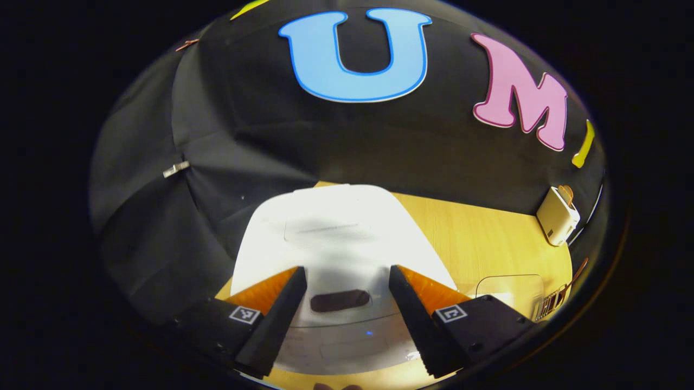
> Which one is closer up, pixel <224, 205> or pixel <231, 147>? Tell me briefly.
That's pixel <231, 147>.
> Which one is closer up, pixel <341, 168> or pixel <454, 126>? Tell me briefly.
That's pixel <454, 126>.
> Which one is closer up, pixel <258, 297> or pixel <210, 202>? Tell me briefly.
That's pixel <258, 297>.
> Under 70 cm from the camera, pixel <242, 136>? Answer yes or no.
Yes.
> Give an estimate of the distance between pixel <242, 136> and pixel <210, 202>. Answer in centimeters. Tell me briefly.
I get 33.3 cm.
